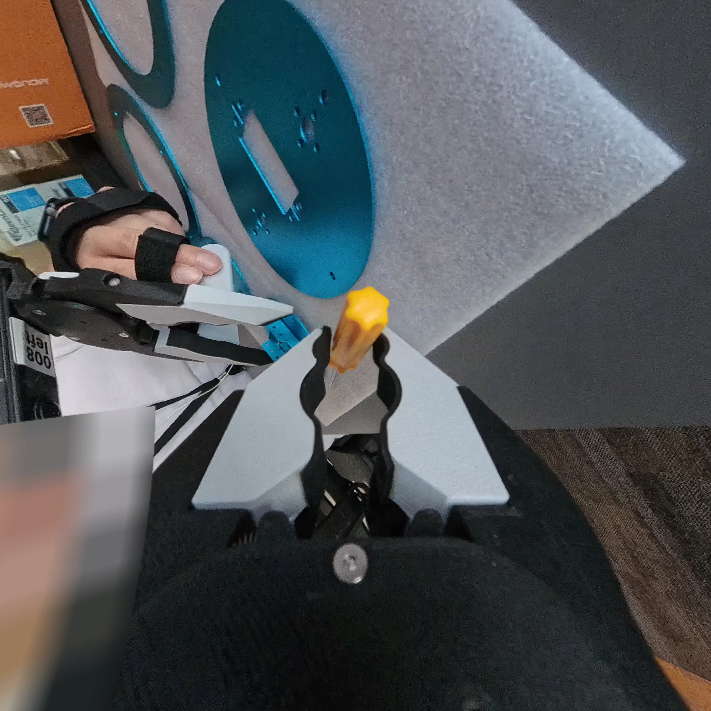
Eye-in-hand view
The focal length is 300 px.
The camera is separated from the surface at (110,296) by 16.2 cm.
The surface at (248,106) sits 12.3 cm from the camera.
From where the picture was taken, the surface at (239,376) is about 44.0 cm away.
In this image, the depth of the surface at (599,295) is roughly 7.4 cm.
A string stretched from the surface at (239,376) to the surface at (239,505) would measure 40.4 cm.
